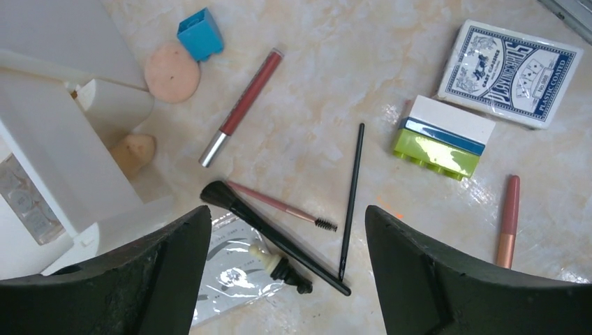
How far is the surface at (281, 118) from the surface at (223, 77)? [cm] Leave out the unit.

7.3

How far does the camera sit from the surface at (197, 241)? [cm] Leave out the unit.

12.5

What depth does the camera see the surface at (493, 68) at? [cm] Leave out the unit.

24.1

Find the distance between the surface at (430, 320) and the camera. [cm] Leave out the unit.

8.0

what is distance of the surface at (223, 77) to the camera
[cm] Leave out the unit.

30.0

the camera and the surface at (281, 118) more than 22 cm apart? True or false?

true

